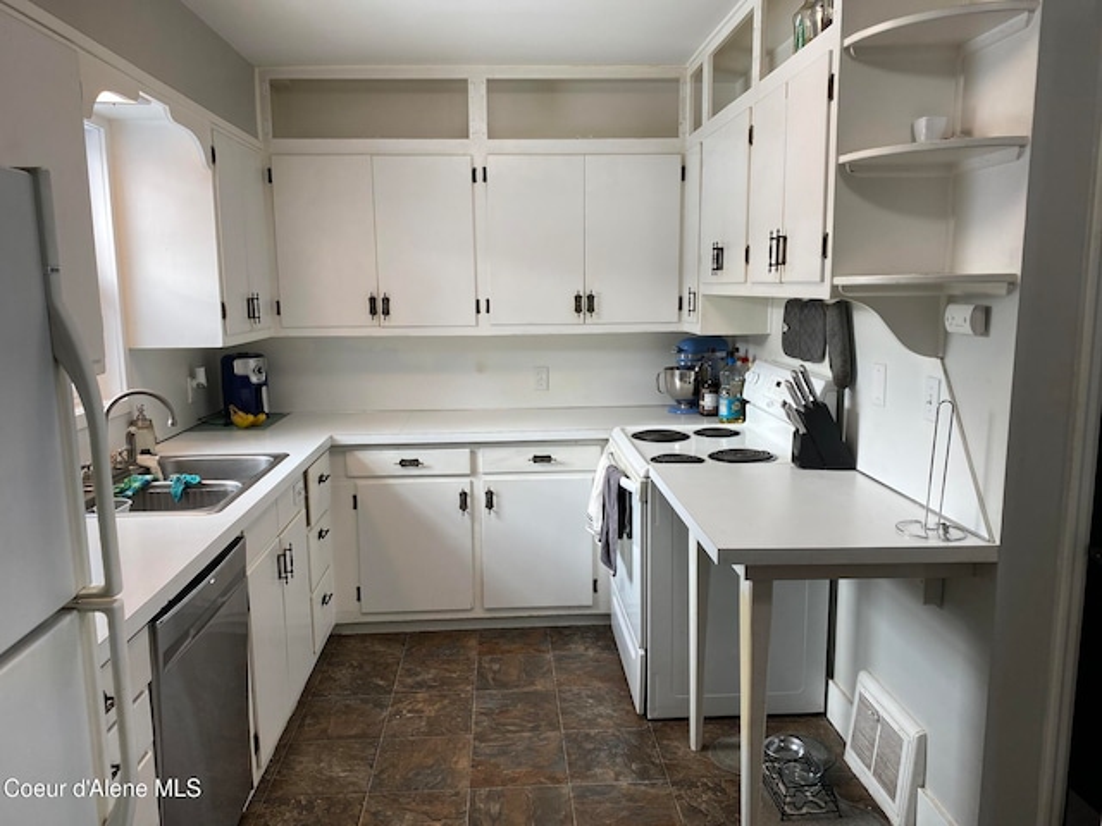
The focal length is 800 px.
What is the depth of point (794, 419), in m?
2.585
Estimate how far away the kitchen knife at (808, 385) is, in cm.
265.8
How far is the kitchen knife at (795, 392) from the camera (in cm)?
262.1
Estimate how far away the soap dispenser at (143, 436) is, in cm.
279.7
